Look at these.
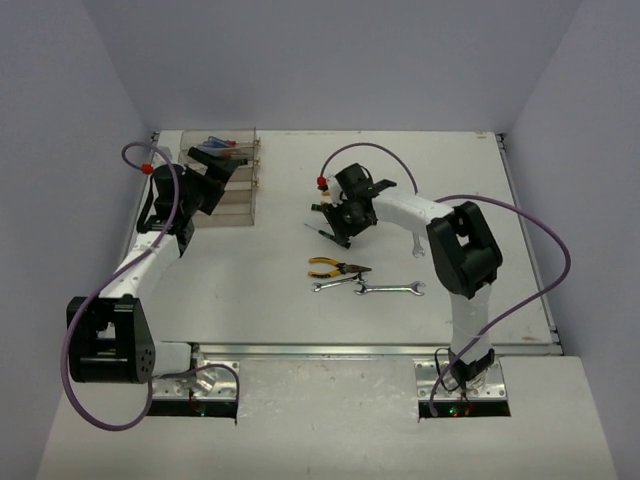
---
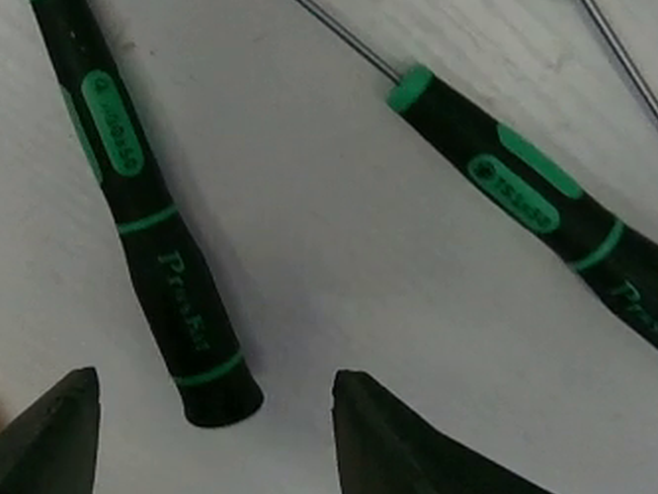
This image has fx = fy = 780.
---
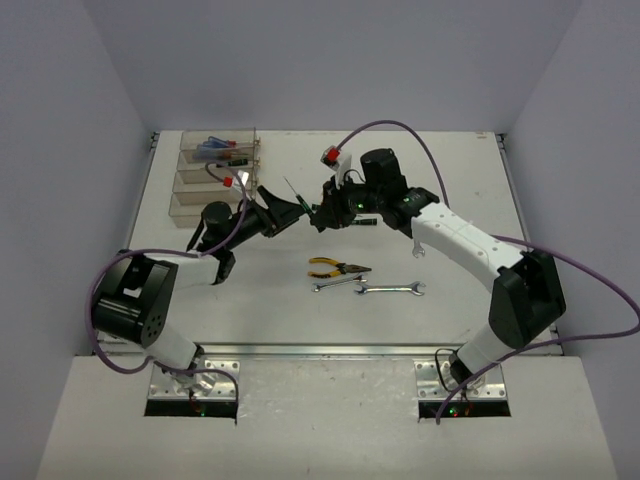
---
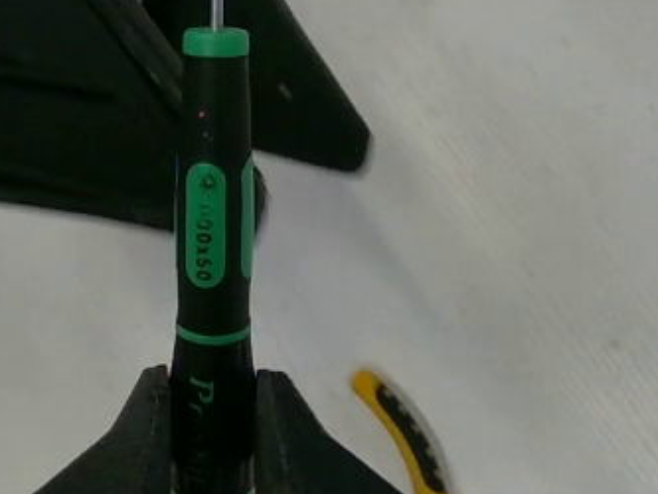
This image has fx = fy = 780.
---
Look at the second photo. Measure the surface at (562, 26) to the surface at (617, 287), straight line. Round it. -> Approx. 5 cm.
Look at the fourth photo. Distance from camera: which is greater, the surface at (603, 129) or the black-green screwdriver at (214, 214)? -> The surface at (603, 129).
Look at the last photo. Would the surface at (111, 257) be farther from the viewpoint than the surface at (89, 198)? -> Yes.
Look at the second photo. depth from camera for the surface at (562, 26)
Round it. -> Approx. 15 cm.
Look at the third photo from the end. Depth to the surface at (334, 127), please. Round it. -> Approx. 16 cm.
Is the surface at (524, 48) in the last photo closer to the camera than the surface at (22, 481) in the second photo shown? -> No.
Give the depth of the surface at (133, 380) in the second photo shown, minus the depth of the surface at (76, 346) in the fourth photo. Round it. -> -20 cm.
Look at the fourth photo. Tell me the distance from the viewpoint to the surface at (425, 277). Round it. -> Approx. 34 cm.
